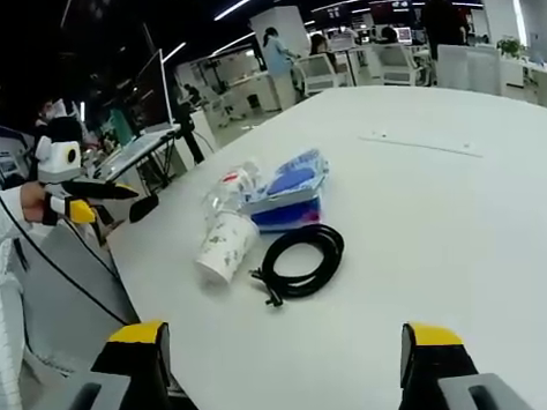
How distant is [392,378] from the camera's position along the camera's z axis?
0.15m

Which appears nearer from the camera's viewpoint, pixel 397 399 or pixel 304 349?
pixel 397 399

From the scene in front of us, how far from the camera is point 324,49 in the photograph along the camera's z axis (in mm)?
2605

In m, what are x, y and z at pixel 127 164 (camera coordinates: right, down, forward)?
(-0.393, -0.113, 0.568)

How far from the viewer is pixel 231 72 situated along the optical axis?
4810mm

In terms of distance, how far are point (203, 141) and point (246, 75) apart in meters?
3.47

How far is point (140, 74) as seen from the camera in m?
0.71

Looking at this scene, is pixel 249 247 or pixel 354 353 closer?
pixel 354 353

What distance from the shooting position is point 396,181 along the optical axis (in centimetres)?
36.4

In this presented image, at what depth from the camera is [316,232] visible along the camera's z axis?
12.49 inches

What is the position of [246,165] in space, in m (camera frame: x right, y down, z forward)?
(-0.056, -0.081, 0.499)

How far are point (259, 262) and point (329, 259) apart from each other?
0.10 meters

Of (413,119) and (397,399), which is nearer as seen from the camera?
(397,399)

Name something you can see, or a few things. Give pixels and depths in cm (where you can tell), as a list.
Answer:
- table (499, 236)
- thin flat strip (416, 144): 44.0 cm

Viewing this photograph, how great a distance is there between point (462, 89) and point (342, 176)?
1.36 m

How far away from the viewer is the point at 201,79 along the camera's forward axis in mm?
4846

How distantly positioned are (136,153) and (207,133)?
1.63 m

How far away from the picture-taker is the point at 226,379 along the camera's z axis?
0.643 ft
